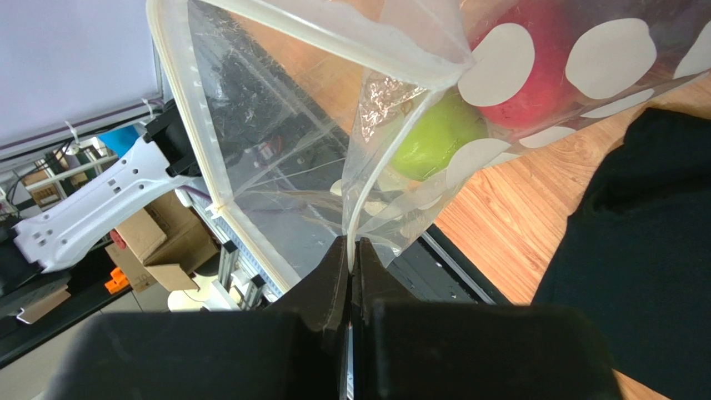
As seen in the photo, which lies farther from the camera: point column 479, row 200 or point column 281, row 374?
point column 479, row 200
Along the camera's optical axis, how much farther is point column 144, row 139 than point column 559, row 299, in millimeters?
83 mm
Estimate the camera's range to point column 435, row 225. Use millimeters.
395 mm
